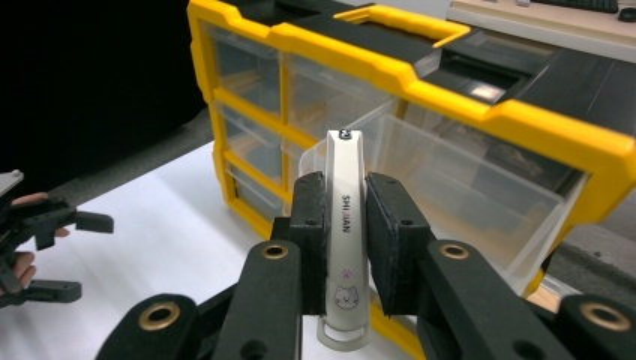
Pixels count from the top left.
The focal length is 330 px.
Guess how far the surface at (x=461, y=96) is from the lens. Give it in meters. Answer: 0.209 meters.
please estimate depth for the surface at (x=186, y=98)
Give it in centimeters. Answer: 145.0 centimeters.
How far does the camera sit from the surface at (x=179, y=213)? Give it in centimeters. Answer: 52.8 centimeters.
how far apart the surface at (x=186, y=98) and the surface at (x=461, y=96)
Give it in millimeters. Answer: 1446 millimeters.
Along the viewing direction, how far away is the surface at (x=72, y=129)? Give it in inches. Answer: 44.9 inches.
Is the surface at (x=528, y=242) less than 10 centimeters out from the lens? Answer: No.
